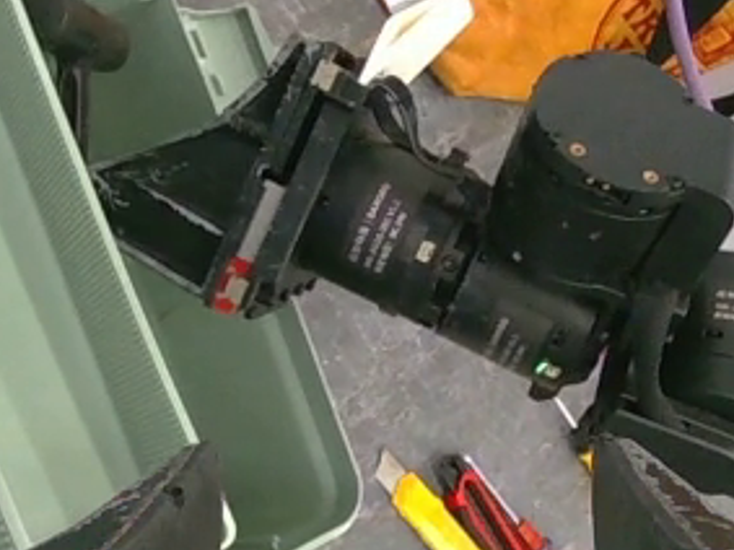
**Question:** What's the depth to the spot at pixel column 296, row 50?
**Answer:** The camera is 0.354 m from the spot at pixel column 296, row 50.

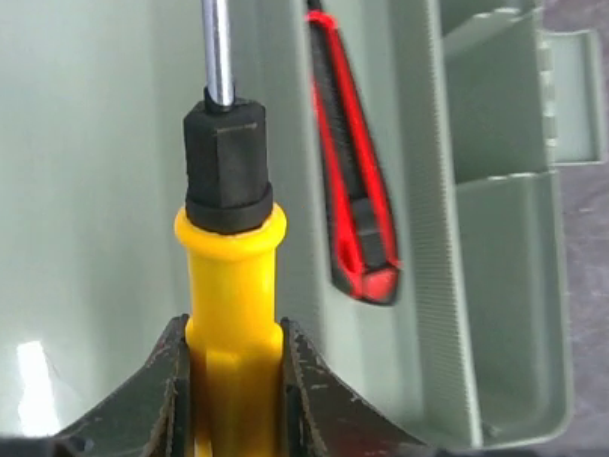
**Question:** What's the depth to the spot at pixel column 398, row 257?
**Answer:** The camera is 0.294 m from the spot at pixel column 398, row 257.

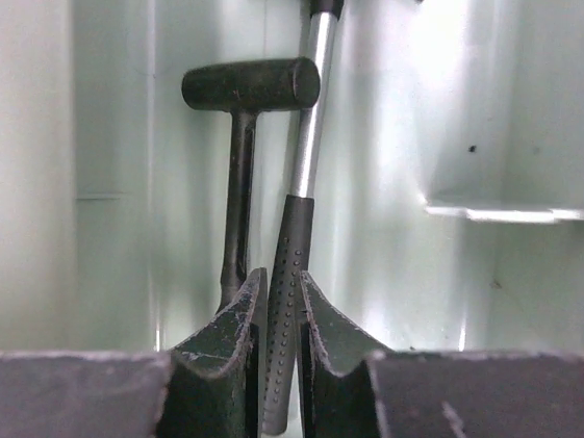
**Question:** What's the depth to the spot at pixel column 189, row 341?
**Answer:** The camera is 0.085 m from the spot at pixel column 189, row 341.

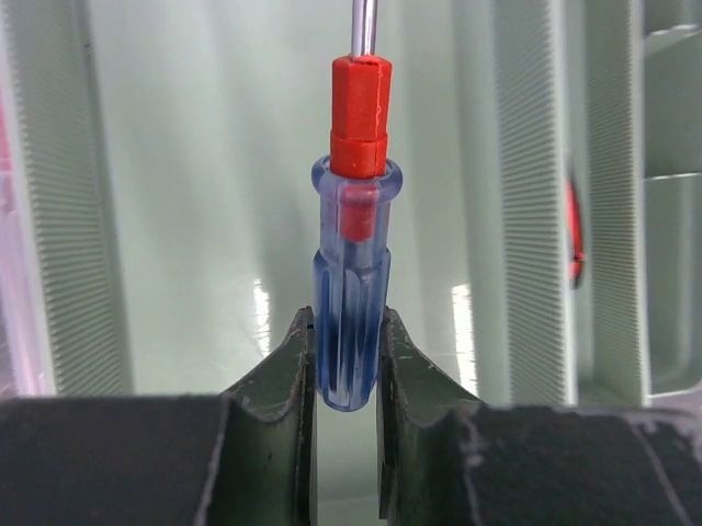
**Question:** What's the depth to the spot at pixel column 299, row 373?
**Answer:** The camera is 0.091 m from the spot at pixel column 299, row 373.

